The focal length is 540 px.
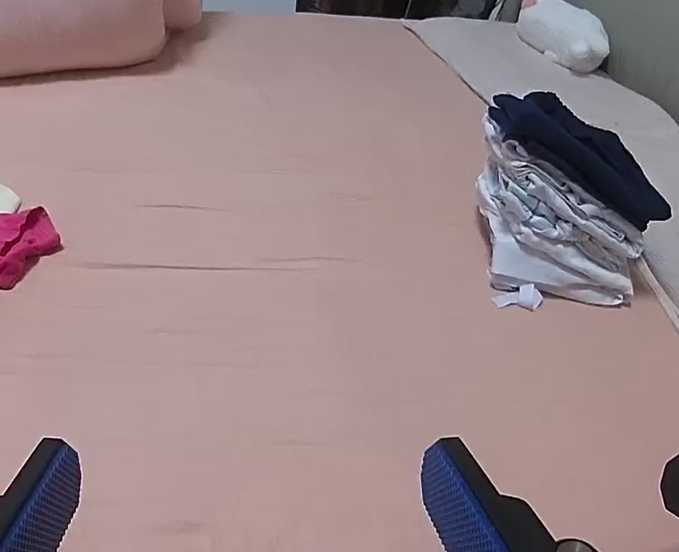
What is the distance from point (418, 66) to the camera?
1111 millimetres

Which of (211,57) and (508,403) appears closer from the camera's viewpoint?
(508,403)

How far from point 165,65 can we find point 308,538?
0.881 m

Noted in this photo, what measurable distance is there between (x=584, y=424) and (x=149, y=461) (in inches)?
14.38

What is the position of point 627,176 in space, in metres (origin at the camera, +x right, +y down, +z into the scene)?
(0.329, -0.112, 0.538)

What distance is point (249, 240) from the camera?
21.82 inches

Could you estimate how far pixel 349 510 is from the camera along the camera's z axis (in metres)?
0.346

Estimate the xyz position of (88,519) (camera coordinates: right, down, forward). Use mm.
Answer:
(-161, 161, 300)

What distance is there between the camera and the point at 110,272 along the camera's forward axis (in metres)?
0.483

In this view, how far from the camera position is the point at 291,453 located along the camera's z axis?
1.224 feet

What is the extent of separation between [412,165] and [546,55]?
2.349ft

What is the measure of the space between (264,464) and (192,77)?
0.743 metres

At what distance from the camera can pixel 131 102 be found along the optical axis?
30.62 inches

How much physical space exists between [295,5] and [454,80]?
122.1cm

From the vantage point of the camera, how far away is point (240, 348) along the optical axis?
17.39 inches

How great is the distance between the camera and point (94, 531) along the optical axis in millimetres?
294

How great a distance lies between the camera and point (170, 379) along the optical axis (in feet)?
1.324

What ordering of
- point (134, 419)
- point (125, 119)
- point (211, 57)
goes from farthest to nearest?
point (211, 57)
point (125, 119)
point (134, 419)

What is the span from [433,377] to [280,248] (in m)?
0.208

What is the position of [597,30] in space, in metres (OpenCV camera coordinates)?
(0.623, -0.567, 1.063)

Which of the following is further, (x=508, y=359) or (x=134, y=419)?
(x=508, y=359)

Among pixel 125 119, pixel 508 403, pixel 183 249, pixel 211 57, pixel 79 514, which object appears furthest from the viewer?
pixel 211 57

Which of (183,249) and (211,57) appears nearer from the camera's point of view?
(183,249)
